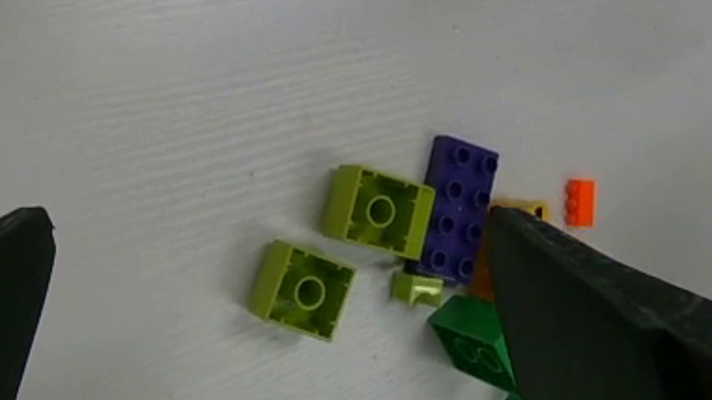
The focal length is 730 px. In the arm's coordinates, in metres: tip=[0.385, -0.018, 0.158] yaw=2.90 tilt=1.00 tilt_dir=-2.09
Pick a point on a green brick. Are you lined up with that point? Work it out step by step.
Green brick: at (382, 212)
Where the gripper would land if it went straight down: (131, 205)
Error right in the picture ≈ 0.103 m
Error up in the picture ≈ -0.004 m
Picture right, in the arm's axes = (cos(yaw), sin(yaw)) = (cos(2.90), sin(2.90)) = (-0.971, 0.239)
Picture up, in the arm's axes = (-sin(yaw), cos(yaw)) = (-0.239, -0.971)
Move = error right * picture right + error up * picture up = 0.103 * (-0.971, 0.239) + (-0.004) * (-0.239, -0.971) = (-0.099, 0.029) m
Target = tip + move = (0.385, -0.018) + (-0.099, 0.029) = (0.286, 0.011) m
Length of the move = sqrt((-0.099)^2 + 0.029^2) = 0.103 m
Lined up (within 0.02 m)? 0.103 >= 0.02, so no
